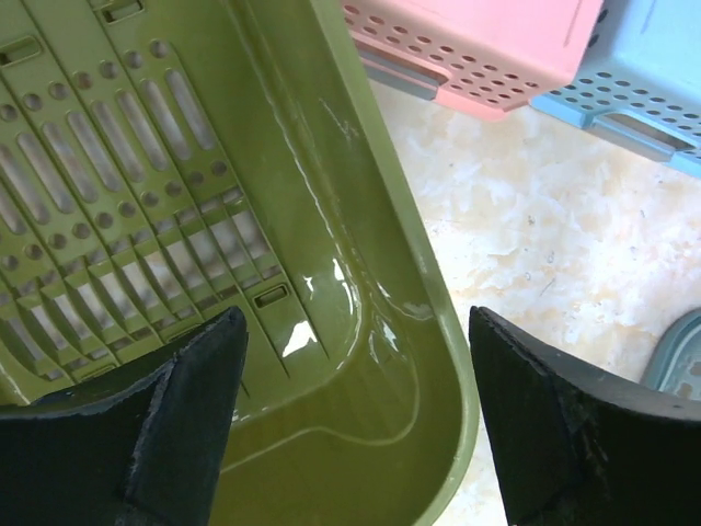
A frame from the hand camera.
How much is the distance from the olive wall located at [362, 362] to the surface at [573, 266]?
That's roughly 20.2 cm.
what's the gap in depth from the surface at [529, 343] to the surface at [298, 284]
That's about 19.3 cm.
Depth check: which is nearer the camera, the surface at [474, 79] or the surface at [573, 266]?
Should be the surface at [474, 79].
